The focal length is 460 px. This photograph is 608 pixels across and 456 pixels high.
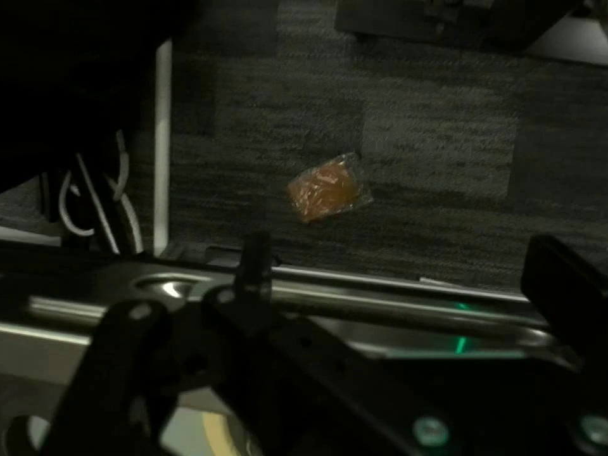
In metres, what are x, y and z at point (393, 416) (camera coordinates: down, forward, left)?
(0.028, 0.069, -0.013)

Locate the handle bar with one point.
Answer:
(369, 304)

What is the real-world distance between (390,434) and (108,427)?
0.146ft

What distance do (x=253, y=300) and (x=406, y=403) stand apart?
50mm

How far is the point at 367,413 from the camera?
0.233ft

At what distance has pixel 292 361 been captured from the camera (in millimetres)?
84

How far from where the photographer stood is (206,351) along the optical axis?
112 mm

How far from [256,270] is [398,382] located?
0.208 ft

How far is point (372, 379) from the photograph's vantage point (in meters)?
0.08

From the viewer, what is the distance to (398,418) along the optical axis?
69 millimetres

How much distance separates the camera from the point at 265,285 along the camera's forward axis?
0.446 ft

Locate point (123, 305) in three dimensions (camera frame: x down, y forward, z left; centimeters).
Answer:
(1.8, 10.7, 4.1)

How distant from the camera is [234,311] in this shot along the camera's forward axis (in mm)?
108

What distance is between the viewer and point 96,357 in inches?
3.61

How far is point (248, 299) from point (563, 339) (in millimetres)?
94
